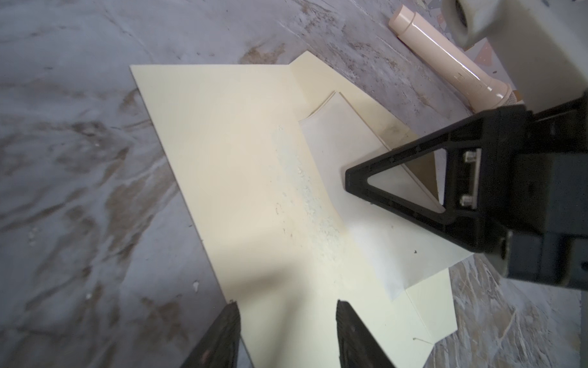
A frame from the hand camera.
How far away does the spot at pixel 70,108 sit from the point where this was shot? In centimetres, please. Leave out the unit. 9.4
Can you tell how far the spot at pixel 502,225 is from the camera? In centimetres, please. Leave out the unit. 9.3
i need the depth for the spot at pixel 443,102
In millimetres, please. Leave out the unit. 324
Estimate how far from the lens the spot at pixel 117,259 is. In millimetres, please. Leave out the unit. 83
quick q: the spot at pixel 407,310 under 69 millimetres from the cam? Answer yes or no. No
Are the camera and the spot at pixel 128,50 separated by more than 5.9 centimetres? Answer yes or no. Yes
